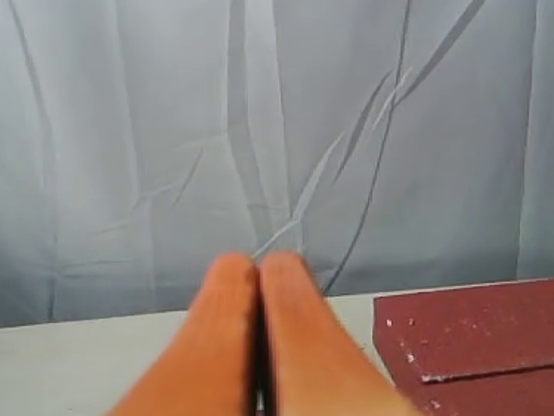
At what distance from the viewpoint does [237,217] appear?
0.767m

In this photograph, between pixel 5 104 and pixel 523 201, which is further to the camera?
pixel 523 201

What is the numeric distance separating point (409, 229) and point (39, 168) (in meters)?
0.392

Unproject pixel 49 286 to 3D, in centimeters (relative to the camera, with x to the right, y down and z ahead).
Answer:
(-23.9, 8.2, 77.3)

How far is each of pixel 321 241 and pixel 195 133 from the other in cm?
18.3

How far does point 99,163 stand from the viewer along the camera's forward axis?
720 mm

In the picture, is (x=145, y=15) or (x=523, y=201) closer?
(x=145, y=15)

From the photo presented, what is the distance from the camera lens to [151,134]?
0.714 m

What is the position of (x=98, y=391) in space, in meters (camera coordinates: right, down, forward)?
(-0.152, 0.154, 0.638)

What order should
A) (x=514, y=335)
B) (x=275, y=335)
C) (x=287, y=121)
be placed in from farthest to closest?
(x=287, y=121)
(x=514, y=335)
(x=275, y=335)

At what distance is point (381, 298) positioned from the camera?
0.683m

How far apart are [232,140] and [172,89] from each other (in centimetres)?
8.1

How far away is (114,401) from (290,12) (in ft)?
1.244

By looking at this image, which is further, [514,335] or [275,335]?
[514,335]

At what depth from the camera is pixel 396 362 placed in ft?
2.077

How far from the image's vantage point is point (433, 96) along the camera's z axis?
73.3cm

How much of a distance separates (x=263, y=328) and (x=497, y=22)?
2.221ft

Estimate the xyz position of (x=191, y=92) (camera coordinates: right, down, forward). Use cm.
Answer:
(-8.4, -11.3, 70.0)

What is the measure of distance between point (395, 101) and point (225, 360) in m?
0.669

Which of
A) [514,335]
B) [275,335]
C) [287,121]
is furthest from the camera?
[287,121]

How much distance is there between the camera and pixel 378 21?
0.692 m

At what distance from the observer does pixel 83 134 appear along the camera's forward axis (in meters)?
0.705

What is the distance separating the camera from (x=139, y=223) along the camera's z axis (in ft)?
2.477
